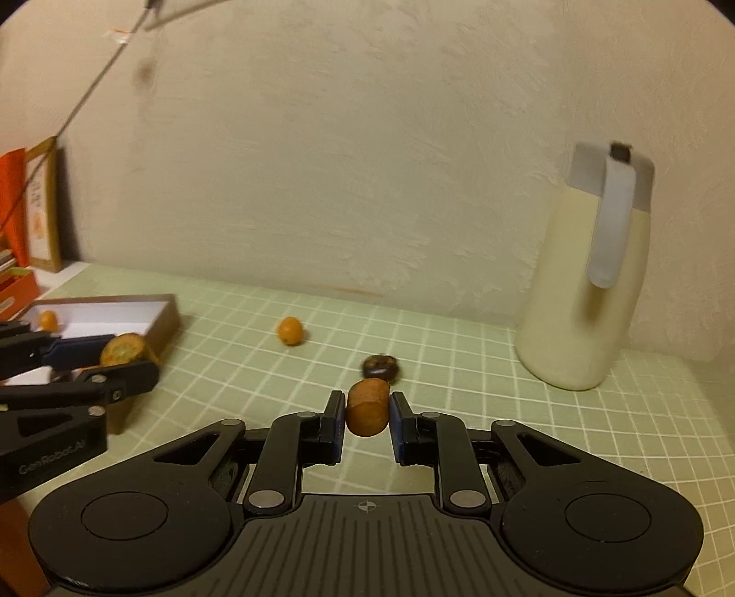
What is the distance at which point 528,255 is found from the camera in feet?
1.39

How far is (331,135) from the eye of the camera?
1.348ft

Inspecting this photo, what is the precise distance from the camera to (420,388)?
35.1cm

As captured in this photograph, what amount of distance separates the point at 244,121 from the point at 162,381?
376mm

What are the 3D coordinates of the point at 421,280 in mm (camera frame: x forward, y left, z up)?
(483, -76, 52)

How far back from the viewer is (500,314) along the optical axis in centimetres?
47.4

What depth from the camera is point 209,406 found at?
31.1 centimetres

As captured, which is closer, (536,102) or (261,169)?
(536,102)

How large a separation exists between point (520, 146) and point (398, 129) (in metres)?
0.16

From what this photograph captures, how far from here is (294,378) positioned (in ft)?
1.17

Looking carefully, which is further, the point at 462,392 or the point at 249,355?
the point at 249,355

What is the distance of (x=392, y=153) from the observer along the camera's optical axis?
0.41m

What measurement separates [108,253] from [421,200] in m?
0.70

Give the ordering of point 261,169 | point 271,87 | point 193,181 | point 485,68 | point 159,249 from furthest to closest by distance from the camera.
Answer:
point 159,249, point 193,181, point 261,169, point 271,87, point 485,68

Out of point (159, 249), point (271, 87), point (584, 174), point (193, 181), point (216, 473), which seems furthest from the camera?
point (159, 249)

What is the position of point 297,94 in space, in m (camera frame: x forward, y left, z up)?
(0.390, 0.095, 0.302)

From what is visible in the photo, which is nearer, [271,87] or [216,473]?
[216,473]

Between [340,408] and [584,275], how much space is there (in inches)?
11.11

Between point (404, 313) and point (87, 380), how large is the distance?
402 millimetres

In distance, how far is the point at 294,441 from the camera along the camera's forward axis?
0.265 ft

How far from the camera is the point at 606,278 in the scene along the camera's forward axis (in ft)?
0.77

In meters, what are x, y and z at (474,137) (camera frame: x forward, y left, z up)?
(0.369, -0.132, 0.222)

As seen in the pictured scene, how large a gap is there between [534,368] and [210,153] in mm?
556
